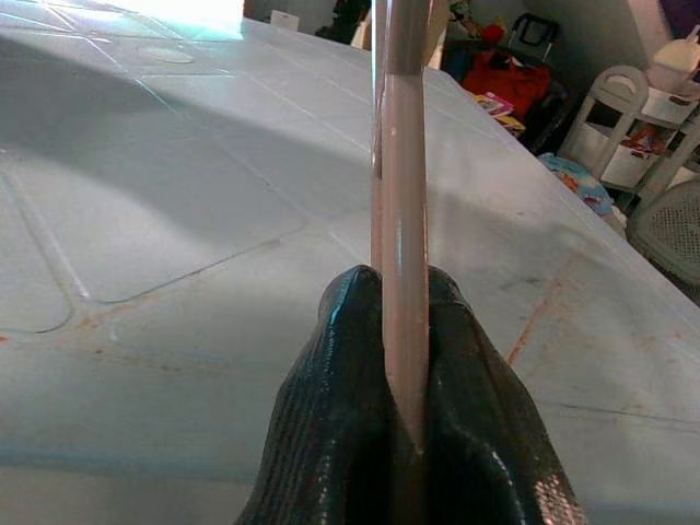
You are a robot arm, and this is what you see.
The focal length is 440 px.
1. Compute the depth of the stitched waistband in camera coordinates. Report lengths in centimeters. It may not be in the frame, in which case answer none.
none
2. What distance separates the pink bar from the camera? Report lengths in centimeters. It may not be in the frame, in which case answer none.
7.5 centimetres
